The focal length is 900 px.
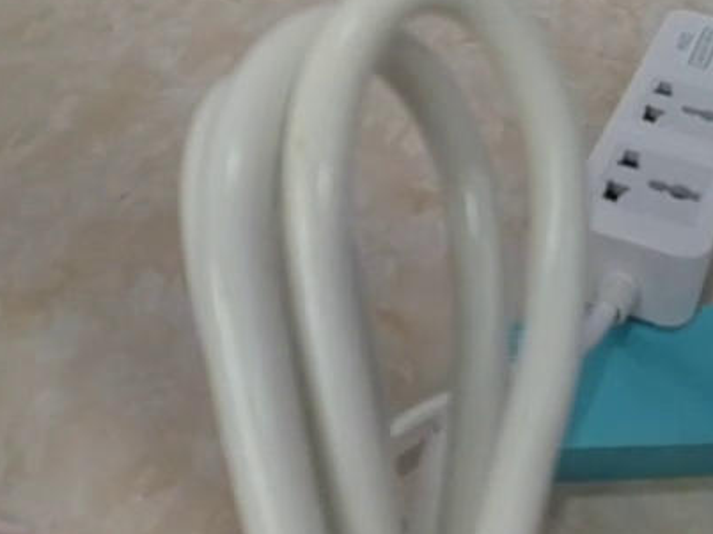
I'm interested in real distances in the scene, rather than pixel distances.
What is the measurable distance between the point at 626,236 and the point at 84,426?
20.9 centimetres

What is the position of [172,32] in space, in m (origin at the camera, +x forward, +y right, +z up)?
(0.461, -0.096, 0.122)

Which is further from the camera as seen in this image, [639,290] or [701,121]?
[701,121]

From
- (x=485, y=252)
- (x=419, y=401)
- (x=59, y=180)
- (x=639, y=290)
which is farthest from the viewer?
(x=59, y=180)

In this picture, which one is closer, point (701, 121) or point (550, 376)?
point (550, 376)

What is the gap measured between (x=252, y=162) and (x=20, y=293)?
322 millimetres

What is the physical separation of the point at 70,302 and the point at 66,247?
0.099 ft

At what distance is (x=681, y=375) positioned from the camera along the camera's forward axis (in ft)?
0.91

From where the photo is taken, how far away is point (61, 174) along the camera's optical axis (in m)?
0.41

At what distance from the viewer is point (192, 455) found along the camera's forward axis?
1.051ft

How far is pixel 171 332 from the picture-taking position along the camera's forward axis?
0.35m

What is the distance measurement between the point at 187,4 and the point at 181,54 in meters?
0.04

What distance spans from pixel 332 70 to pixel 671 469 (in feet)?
0.76

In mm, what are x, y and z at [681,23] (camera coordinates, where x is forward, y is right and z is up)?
(367, 138, 104)

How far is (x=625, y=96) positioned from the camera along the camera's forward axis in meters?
0.33

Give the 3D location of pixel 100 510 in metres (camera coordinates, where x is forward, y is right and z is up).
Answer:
(0.313, -0.092, -0.087)

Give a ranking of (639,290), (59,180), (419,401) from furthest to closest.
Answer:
(59,180) > (419,401) > (639,290)

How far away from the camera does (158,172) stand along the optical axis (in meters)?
0.40

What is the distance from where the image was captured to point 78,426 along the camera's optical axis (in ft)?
1.09

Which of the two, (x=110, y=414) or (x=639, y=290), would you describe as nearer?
(x=639, y=290)

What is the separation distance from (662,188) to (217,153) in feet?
0.80

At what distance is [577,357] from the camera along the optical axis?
9.6 cm

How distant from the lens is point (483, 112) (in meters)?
0.39
